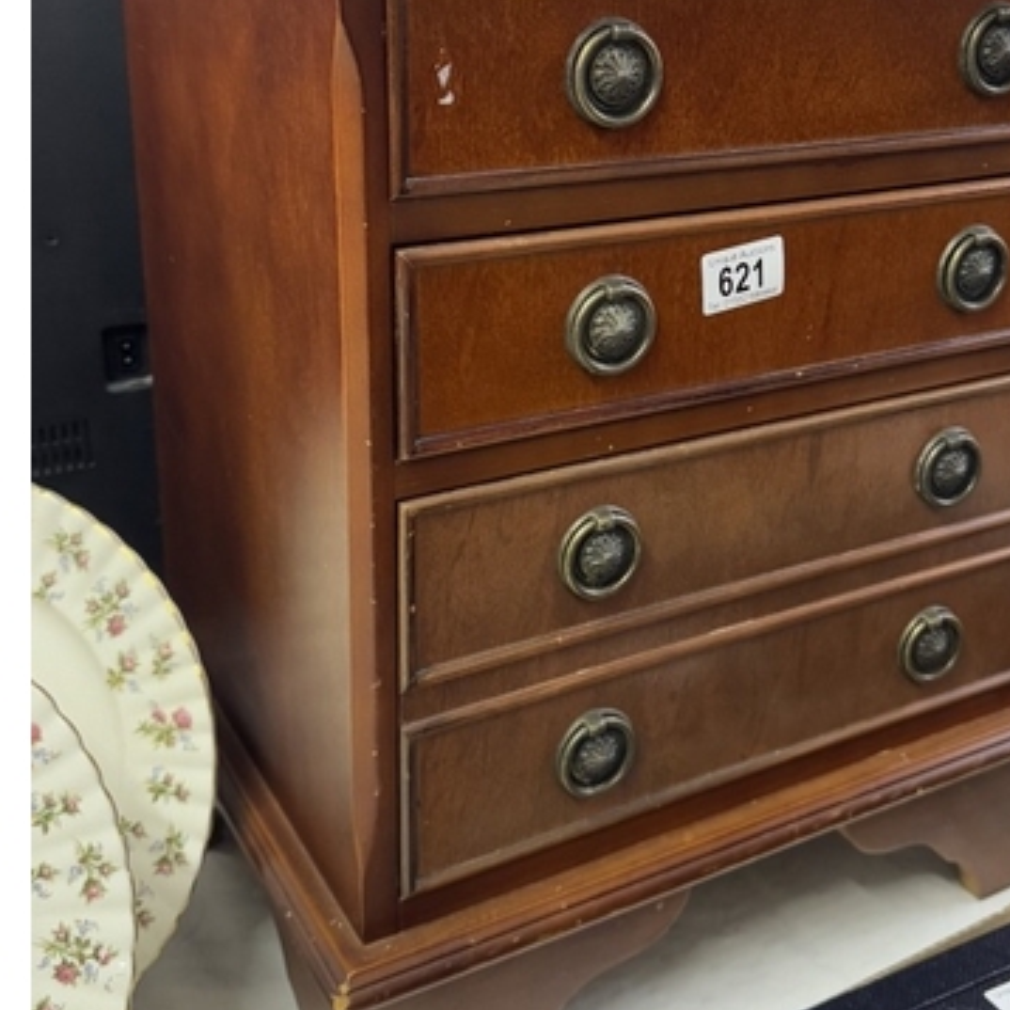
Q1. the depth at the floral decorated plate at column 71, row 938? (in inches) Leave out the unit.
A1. 40.3

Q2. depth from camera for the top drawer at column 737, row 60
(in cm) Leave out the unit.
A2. 99.3

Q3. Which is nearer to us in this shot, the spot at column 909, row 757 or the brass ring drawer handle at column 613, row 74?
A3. brass ring drawer handle at column 613, row 74

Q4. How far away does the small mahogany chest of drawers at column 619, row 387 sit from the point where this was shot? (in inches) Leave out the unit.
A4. 39.9

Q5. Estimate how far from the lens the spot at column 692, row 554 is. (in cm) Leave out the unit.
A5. 107.3

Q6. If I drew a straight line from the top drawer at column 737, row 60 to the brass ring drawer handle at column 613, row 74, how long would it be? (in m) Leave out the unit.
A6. 0.062

